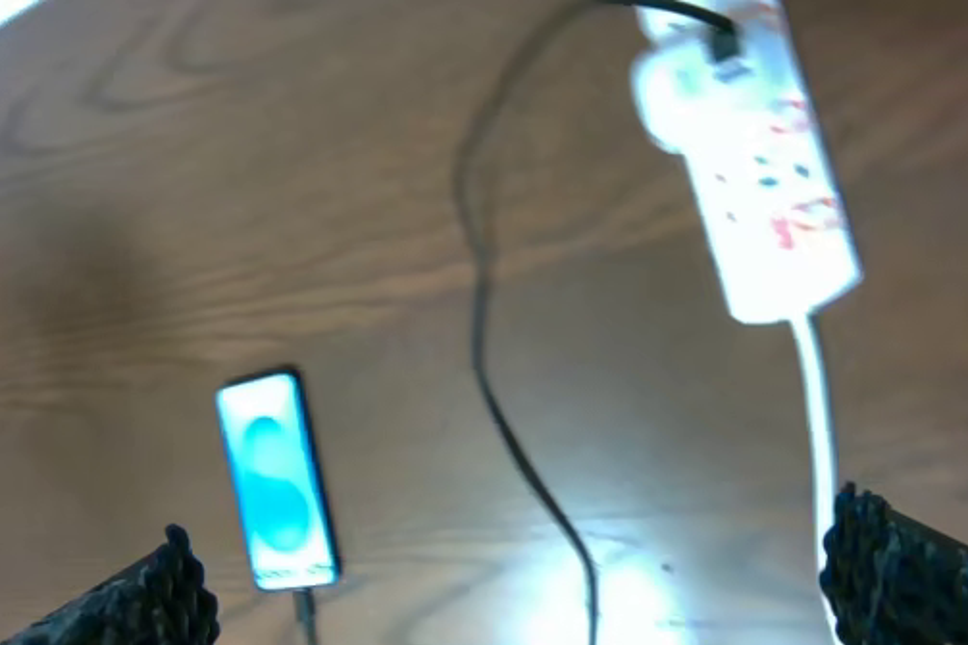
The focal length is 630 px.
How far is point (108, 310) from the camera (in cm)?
52.4
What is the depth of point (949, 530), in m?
0.33
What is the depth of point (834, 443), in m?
0.34
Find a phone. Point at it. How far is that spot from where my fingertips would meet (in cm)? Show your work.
Where the fingertips would meet: at (492, 573), depth ≈ 9.5 cm
Phone: at (262, 405), depth ≈ 46.4 cm
Forward = object depth - fingertip depth = 46.4 - 9.5 = 36.9 cm
Right of the fingertips ≈ -17.2 cm
Down from the fingertips ≈ 1.1 cm
Distance = √(forward² + right² + down²) = √(36.9² + (-17.2)² + 1.1²) = 40.7 cm
